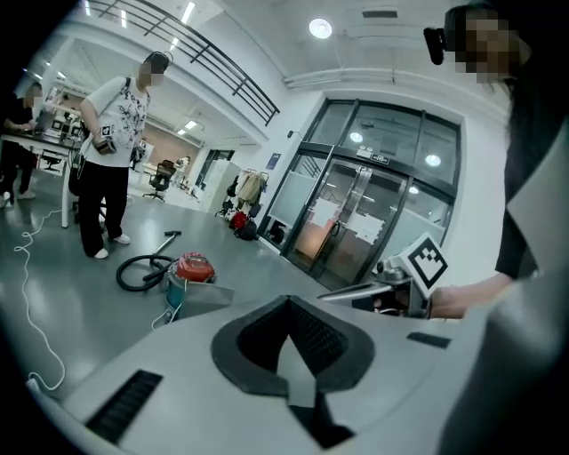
What is the true 3D distance from point (395, 178) to point (337, 187)?
=> 1.11 metres
How far away does point (272, 148) sit from the point where this was shot?
=> 3.28 metres
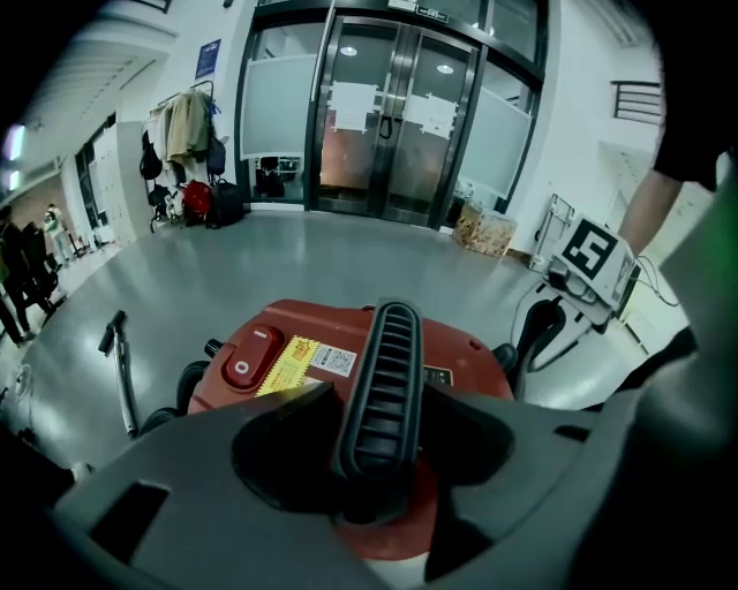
What is the true 3D distance from point (333, 242) to point (226, 331)?
=> 1.00 metres
How far away does point (522, 296) sit from the point where this was shot?
=> 1.24 metres
